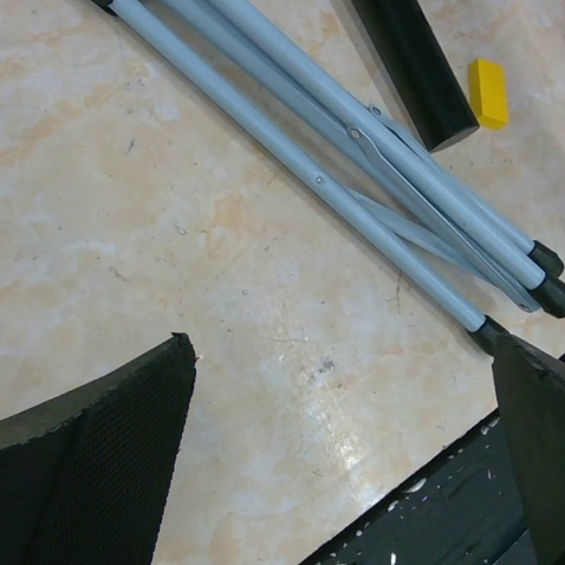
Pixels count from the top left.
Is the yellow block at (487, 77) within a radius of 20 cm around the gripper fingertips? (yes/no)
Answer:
no
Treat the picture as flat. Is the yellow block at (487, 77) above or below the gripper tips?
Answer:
above
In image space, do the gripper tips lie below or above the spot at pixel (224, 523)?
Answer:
above
